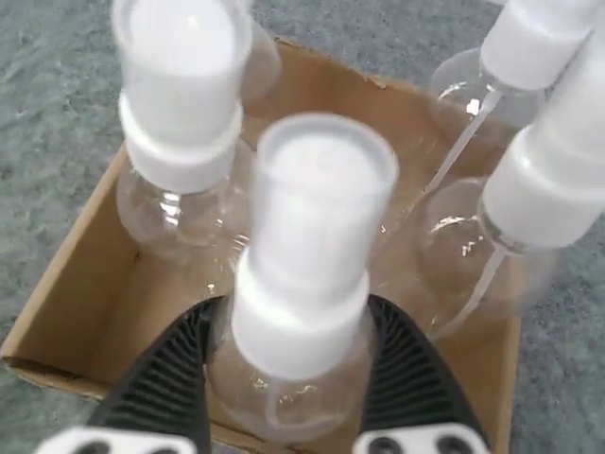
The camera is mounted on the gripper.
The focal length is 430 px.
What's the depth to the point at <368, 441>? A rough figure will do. 77 millimetres
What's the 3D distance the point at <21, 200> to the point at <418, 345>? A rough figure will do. 224 millimetres
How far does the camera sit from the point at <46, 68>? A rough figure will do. 268 millimetres
